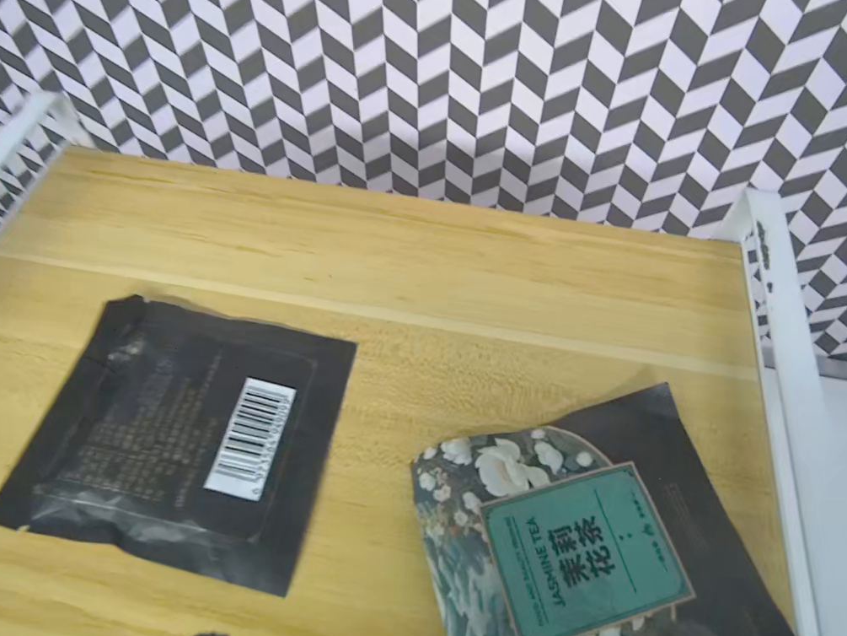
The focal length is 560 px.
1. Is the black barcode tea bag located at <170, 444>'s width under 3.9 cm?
No
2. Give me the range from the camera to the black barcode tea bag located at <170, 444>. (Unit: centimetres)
17.2 cm
